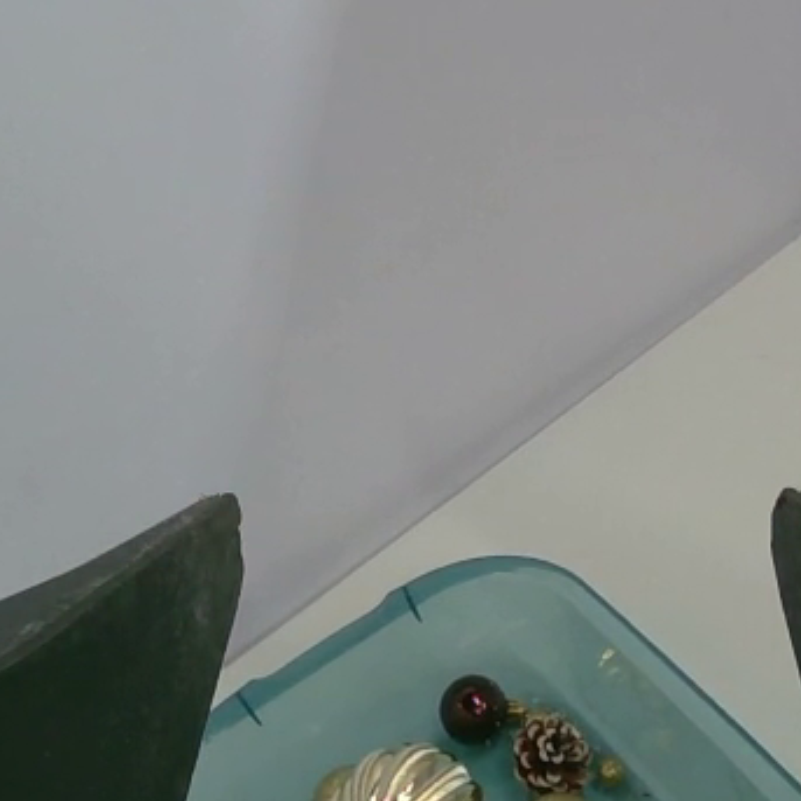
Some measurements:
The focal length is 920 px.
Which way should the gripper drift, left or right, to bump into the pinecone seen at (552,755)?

Right

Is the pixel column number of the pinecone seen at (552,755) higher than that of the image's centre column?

Yes

